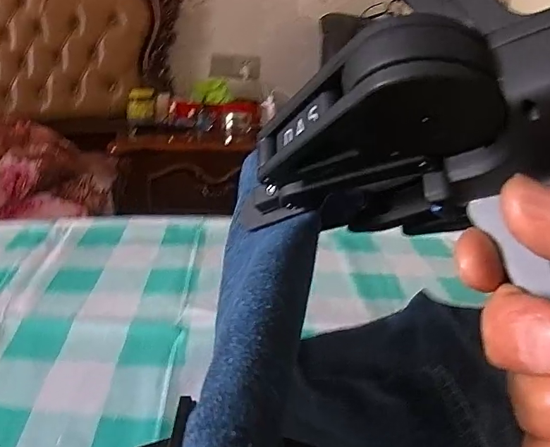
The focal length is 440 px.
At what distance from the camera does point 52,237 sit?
21.61 inches

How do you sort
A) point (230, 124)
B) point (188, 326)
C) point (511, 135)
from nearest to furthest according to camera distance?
point (511, 135), point (188, 326), point (230, 124)

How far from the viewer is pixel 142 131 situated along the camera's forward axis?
1.235 metres

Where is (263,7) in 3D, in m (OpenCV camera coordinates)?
(-0.022, -0.789, 1.446)

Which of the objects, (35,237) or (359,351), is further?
(35,237)

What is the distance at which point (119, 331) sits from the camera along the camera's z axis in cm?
37.3

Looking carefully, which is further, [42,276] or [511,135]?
[42,276]

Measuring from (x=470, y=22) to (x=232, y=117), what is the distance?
1230 millimetres

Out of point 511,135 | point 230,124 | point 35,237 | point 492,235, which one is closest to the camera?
point 511,135

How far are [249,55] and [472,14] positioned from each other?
150.8 centimetres

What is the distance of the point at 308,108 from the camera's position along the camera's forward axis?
12.4 cm

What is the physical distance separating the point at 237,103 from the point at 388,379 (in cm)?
117.5

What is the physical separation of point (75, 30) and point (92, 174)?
1.797 feet

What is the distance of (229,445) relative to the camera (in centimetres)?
8.2

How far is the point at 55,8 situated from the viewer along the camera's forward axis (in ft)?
4.061

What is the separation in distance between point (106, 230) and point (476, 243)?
53.7 cm

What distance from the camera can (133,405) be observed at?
0.294 m

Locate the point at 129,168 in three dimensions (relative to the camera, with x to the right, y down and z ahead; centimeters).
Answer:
(-39.1, -15.8, 114.2)

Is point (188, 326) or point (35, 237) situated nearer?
point (188, 326)

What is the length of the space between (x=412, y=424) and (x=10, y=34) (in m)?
1.627

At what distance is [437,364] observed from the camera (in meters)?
0.340

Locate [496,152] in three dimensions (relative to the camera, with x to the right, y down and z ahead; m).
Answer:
(0.058, -0.021, 0.104)

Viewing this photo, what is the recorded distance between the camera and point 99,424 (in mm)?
272
